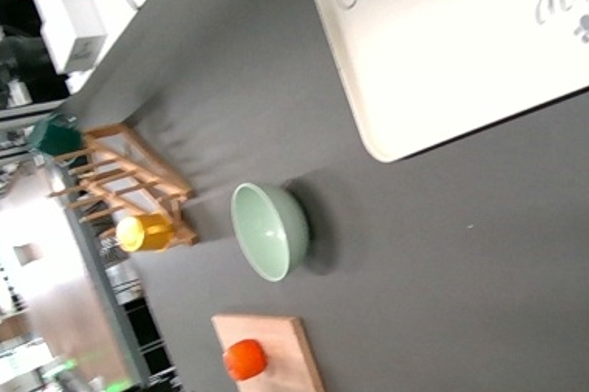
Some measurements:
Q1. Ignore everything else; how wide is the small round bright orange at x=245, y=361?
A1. 69mm.

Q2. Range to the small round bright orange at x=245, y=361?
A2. 1035mm.

